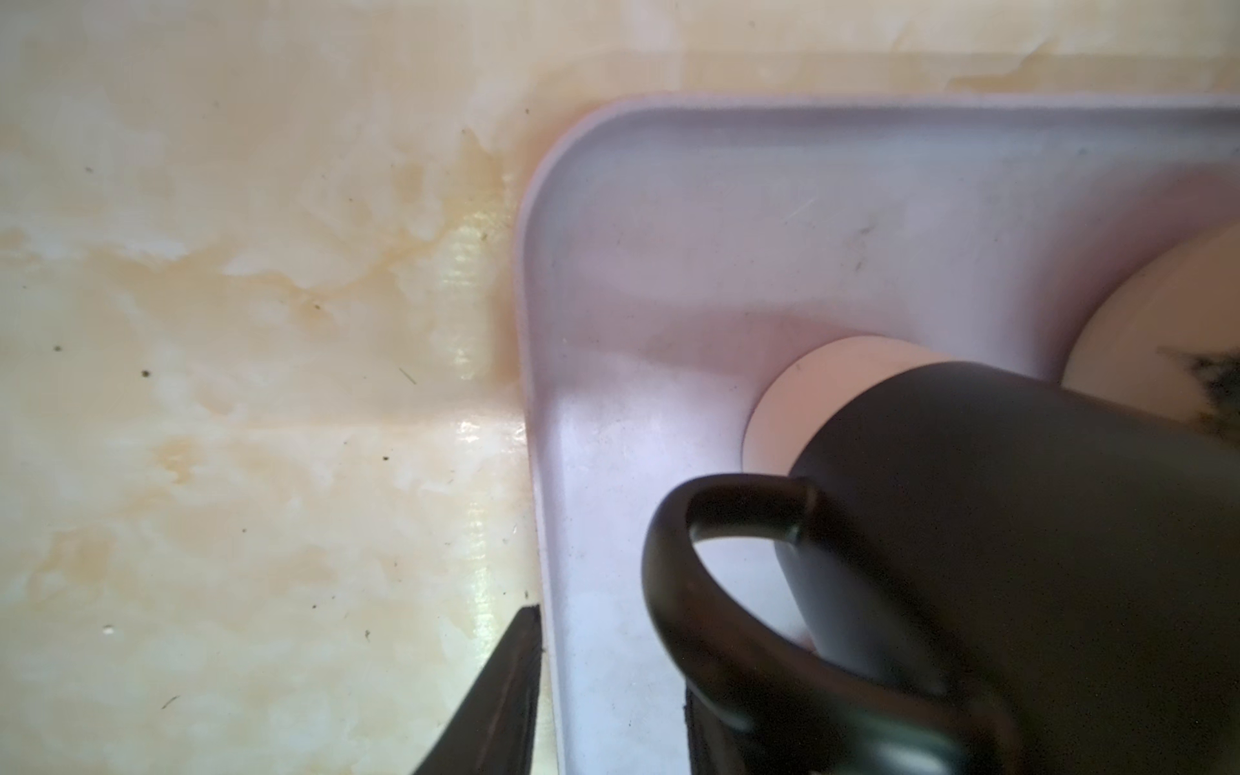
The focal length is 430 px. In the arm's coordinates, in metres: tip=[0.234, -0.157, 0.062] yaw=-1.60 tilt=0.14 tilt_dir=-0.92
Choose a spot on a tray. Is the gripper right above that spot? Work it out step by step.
Tray: at (730, 232)
Spot straight below the gripper: (589, 487)
Gap right in the picture: about 0.039 m
Gap up in the picture: about 0.073 m
Picture right, in the arm's axes = (cos(yaw), sin(yaw)) = (cos(-1.60), sin(-1.60)) = (-0.029, -1.000)
Picture up, in the arm's axes = (-sin(yaw), cos(yaw)) = (1.000, -0.029)
Move = gap right * picture right + gap up * picture up = 0.039 * (-0.029, -1.000) + 0.073 * (1.000, -0.029) = (0.072, -0.041) m
Goal = tip + move = (0.234, -0.157) + (0.072, -0.041) = (0.306, -0.198) m
Distance to move = sqrt(0.072^2 + (-0.041)^2) = 0.083 m
Lined up (within 0.02 m)? 0.083 >= 0.02, so no
